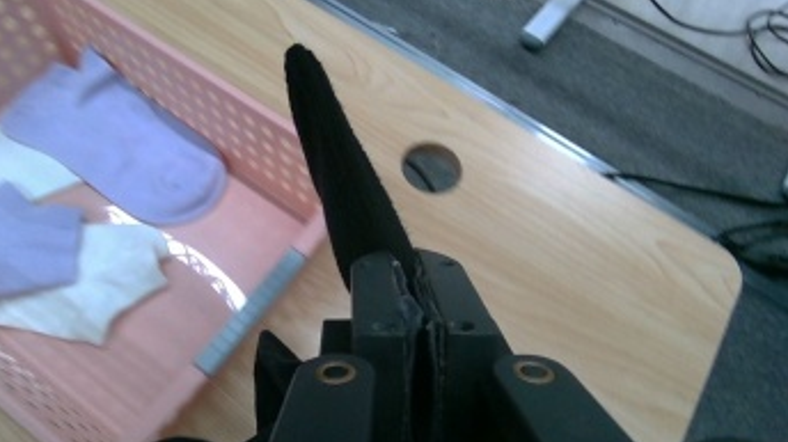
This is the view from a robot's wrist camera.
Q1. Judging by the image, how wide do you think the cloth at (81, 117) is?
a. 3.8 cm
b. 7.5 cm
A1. b.

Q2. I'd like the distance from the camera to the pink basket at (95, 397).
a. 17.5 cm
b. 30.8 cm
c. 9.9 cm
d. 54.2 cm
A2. b.

